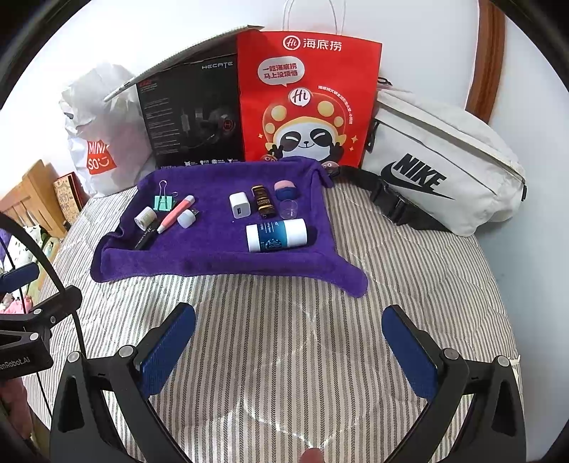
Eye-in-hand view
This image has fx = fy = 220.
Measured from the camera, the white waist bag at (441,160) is 28 cm away.
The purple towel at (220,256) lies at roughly 25 cm from the camera.
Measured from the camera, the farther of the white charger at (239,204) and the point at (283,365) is the white charger at (239,204).
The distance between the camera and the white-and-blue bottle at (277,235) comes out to 27 cm.
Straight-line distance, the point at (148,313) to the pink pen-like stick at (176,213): 17 cm.
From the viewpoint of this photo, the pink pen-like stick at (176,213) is 32 cm away.
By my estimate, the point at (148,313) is 23 cm from the camera.
